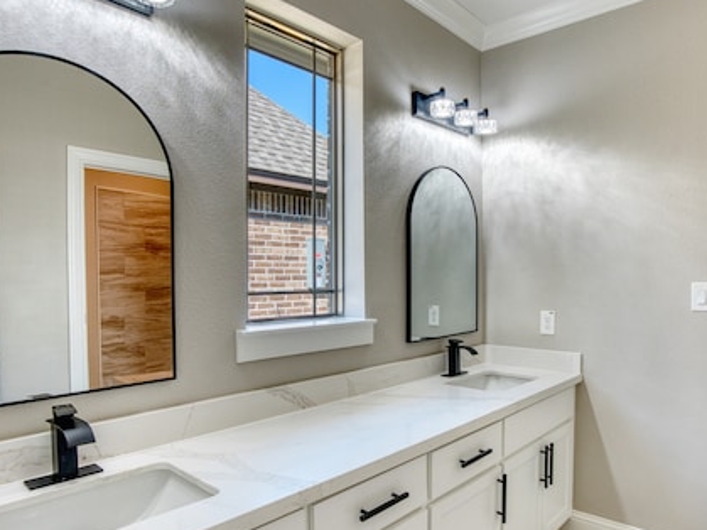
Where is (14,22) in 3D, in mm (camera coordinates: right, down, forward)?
(-796, -568, 1287)

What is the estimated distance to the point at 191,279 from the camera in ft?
5.16

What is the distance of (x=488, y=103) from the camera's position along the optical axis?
111 inches

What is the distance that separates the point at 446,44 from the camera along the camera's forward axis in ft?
8.45

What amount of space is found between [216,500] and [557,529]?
1859mm

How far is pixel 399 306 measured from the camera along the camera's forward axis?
227cm

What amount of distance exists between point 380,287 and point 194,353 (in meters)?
0.87

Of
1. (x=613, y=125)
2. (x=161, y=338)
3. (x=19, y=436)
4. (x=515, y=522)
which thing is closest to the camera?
(x=19, y=436)

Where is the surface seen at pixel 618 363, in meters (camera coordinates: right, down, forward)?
(1.26, 0.47, 2.32)

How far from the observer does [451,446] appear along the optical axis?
160 centimetres

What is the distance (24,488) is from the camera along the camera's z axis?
3.91ft

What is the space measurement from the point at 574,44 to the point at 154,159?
6.85 ft

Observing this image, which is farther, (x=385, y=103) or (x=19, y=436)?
(x=385, y=103)

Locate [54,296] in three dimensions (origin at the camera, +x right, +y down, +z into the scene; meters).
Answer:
(-0.74, 0.08, 1.32)

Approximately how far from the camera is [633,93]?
7.58 ft

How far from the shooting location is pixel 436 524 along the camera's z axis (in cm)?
154

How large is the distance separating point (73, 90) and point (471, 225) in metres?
1.92

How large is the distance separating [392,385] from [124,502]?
46.3 inches

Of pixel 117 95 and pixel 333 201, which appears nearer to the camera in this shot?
pixel 117 95

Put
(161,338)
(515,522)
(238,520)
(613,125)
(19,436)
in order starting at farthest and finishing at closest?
(613,125) → (515,522) → (161,338) → (19,436) → (238,520)

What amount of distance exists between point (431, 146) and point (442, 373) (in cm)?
111

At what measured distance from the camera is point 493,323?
2.76m
